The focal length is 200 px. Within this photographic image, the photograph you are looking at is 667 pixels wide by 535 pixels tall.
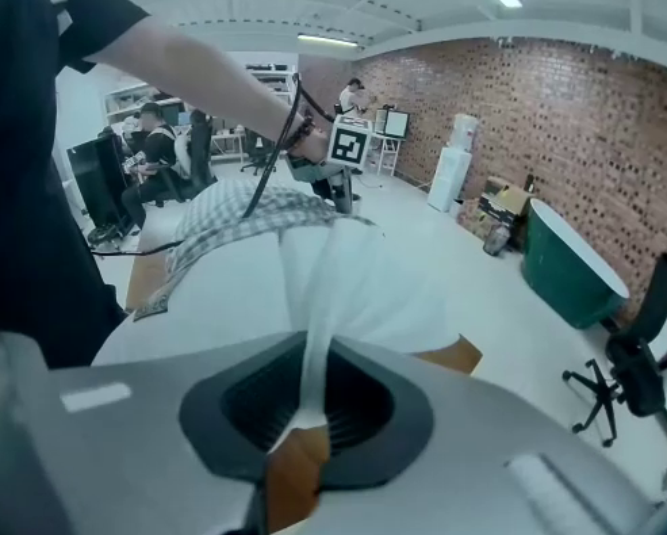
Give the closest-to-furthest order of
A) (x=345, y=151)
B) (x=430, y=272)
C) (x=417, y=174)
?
(x=345, y=151) → (x=430, y=272) → (x=417, y=174)

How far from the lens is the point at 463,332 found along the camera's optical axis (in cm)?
130.9

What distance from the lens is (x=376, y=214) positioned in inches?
97.10

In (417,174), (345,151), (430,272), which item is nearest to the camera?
(345,151)

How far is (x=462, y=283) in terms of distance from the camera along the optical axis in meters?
1.664

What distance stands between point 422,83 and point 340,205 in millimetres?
3859

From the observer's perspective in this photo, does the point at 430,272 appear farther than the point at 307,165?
Yes

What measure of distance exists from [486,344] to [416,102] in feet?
12.156

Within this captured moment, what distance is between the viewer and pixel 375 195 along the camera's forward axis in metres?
2.904

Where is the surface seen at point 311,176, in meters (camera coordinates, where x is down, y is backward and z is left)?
(-0.176, -0.373, 0.041)

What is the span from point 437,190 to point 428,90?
1.785 m

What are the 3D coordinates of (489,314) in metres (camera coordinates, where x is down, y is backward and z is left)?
(0.407, -1.423, -1.212)

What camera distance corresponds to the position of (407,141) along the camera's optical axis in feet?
10.583

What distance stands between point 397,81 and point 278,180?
300.2cm

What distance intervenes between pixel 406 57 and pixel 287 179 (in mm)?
3213

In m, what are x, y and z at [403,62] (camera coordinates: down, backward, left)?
(-3.655, -2.555, -1.384)

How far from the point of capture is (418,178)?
3298mm

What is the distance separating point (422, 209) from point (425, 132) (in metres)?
1.467

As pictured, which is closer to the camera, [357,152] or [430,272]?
[357,152]

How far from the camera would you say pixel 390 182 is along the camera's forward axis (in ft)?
11.255

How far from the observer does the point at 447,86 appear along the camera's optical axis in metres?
2.153

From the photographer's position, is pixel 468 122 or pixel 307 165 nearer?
pixel 307 165

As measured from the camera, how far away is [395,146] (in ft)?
11.048
